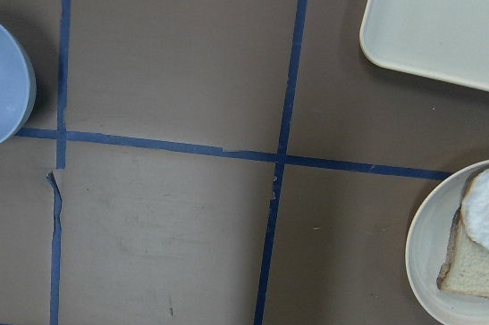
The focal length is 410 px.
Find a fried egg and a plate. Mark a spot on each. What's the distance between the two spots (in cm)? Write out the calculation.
Fried egg: pixel (484, 203), depth ~ 43.1 cm
Plate: pixel (475, 315), depth ~ 47.4 cm
Difference across the image ~ 13.2 cm
Depth difference = 47.4 - 43.1 = 4.3 cm
Total distance = sqrt(difference across the image**2 + depth difference**2) = sqrt(13.2**2 + 4.3**2) = 13.9 cm
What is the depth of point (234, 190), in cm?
46.1
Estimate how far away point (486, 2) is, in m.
0.420
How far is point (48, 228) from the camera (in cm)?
47.2
